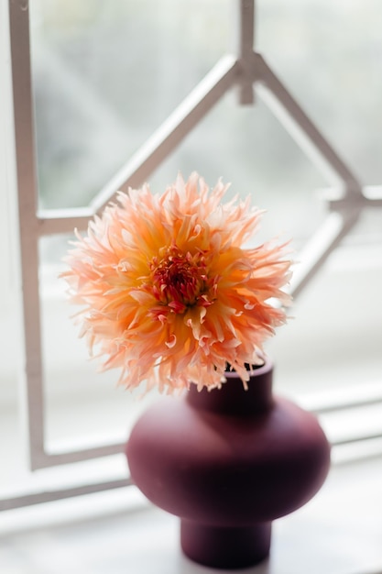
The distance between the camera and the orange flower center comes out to 76.7 cm.
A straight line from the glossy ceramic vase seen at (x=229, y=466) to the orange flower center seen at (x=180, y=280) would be 13.6 cm long.
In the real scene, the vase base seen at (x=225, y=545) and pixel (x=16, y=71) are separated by 35.0 cm, point to point.
